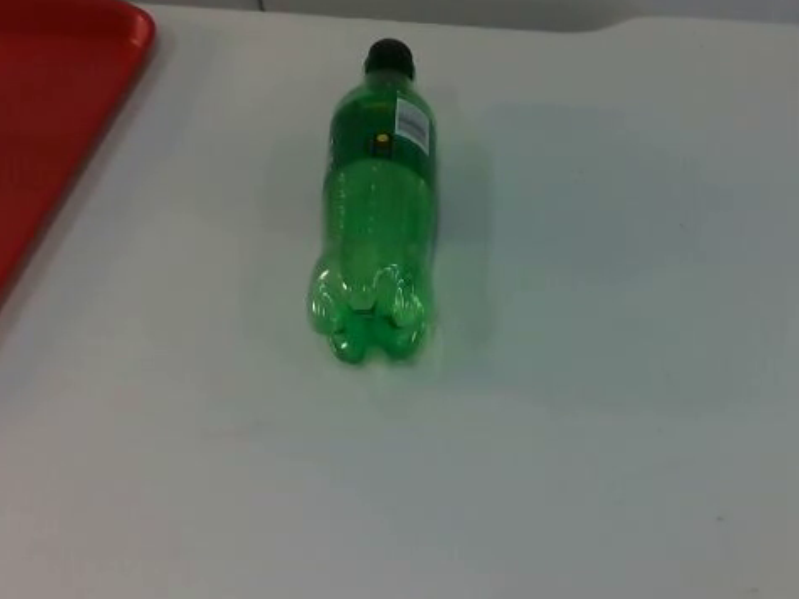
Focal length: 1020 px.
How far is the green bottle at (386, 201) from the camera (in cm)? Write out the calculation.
Real size ≈ 5.9 cm
Edges: (323, 198), (436, 204)
Size in the image = √((436 - 323)² + (204 - 198)²) = 113 px
Distance = focal length × real size / size in the image = 1020 × 5.9 / 113 = 53.3 cm
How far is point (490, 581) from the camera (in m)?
0.438
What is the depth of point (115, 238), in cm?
59.1
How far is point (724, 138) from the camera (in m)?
0.636
